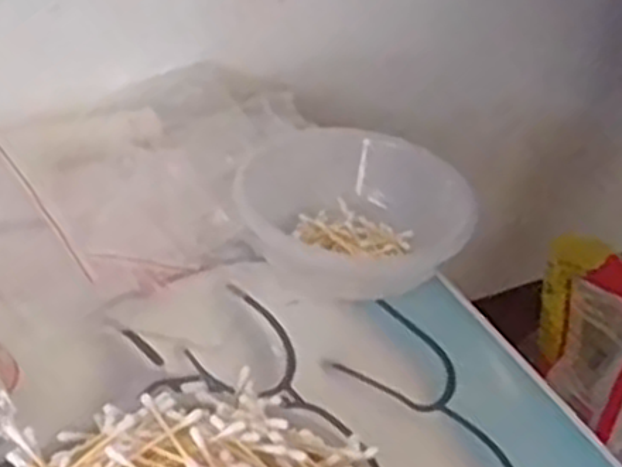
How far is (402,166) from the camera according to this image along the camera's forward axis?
74.2 centimetres

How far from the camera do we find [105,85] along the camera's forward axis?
80.8cm

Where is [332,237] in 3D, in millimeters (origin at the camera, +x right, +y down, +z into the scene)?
(17, 2, 732)

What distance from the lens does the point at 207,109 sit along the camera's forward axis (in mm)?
817

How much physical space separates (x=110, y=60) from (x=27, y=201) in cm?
16.5

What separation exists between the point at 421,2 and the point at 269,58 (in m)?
0.182

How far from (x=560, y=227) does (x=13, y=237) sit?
2.557 feet

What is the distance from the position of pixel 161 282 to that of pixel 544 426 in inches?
10.70

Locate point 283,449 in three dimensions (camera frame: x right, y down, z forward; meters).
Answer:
(-0.013, 0.100, 0.451)

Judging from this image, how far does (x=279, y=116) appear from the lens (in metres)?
0.810

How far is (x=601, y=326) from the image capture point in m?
1.019

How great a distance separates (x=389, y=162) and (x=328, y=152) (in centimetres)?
6.4

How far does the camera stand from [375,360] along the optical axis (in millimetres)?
643

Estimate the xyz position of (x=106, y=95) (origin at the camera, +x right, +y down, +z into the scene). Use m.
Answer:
(-0.171, -0.116, 0.811)

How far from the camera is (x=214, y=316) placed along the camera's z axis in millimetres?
654

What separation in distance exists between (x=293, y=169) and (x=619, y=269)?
40.1 cm

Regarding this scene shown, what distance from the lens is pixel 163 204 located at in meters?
0.723

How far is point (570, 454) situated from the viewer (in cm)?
59.2
